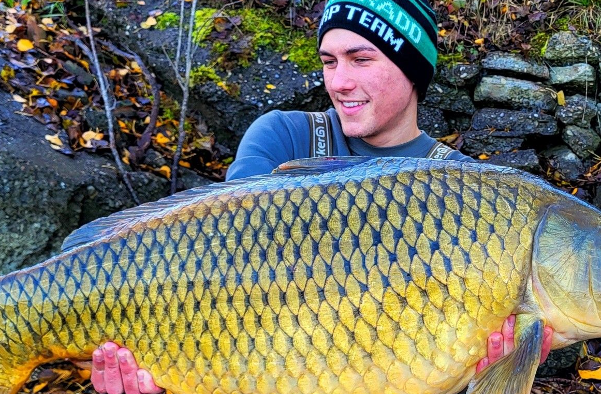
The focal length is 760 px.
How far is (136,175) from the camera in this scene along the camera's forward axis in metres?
2.93

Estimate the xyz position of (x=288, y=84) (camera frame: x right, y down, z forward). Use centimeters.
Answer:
(-5, -48, 328)

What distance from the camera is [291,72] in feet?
10.9

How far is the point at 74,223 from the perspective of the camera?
2.78 metres

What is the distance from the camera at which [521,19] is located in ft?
11.9

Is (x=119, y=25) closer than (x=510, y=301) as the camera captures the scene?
No

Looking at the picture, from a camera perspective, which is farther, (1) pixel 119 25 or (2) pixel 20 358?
(1) pixel 119 25

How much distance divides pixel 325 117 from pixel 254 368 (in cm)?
84

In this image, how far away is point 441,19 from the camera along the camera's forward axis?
3673 millimetres

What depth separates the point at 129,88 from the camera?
3.40 metres

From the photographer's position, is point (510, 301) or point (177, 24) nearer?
point (510, 301)

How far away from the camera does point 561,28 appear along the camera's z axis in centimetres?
356

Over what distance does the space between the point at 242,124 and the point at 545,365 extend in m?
1.56

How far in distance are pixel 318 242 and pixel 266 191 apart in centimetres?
14

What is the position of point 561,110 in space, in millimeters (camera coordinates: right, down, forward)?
(1139, -375, 3356)

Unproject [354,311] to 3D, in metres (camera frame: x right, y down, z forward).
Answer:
(0.09, 0.20, 1.30)

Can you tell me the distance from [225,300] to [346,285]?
0.21 meters

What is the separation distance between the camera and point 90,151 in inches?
117

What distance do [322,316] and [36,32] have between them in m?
2.55

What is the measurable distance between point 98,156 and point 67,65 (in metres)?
0.59

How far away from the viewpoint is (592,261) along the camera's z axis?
1.35 m
